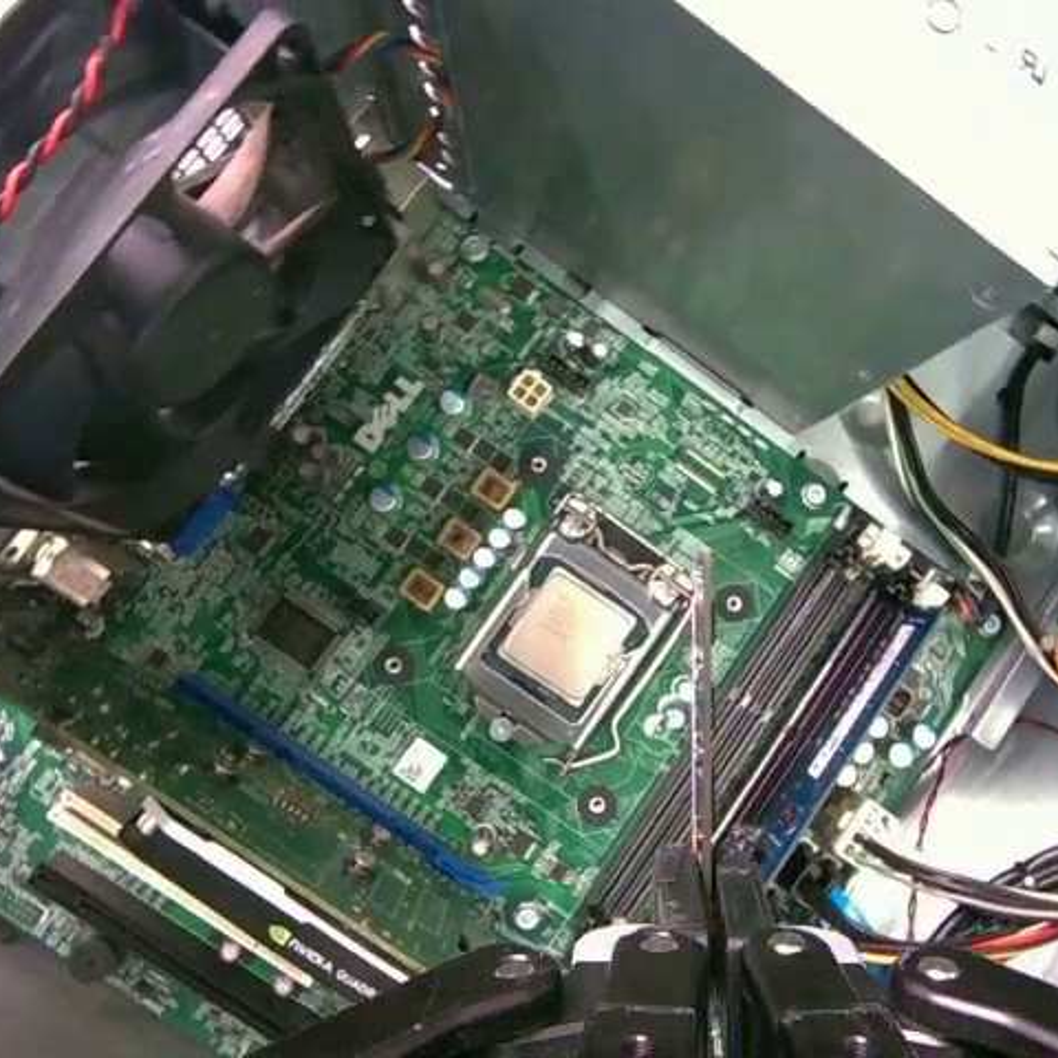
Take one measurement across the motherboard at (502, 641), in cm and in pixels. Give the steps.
Real size ≈ 23.7 cm
Endpoints: (130, 948), (757, 432)
Apparent size = √((757 - 130)² + (948 - 432)²) = 812 px
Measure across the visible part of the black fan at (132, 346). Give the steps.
Real size ≈ 9.7 cm
Endpoints: (24, 526), (312, 51)
Apparent size = √((312 - 24)² + (526 - 51)²) = 555 px
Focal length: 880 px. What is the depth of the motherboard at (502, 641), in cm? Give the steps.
Depth = focal length · real size / apparent size = 880 · 23.7 / 812 = 25.7 cm
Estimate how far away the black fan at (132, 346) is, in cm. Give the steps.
Depth = focal length · real size / apparent size = 880 · 9.7 / 555 = 15.4 cm
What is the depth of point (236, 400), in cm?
20.8
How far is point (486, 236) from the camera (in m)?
0.274
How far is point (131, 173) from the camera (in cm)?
12.3
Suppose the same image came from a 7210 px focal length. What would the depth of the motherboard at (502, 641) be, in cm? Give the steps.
Depth = focal length · real size / apparent size = 7210 · 23.7 / 812 = 210.4 cm
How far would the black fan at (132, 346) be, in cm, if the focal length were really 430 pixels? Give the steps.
Depth = focal length · real size / apparent size = 430 · 9.7 / 555 = 7.5 cm
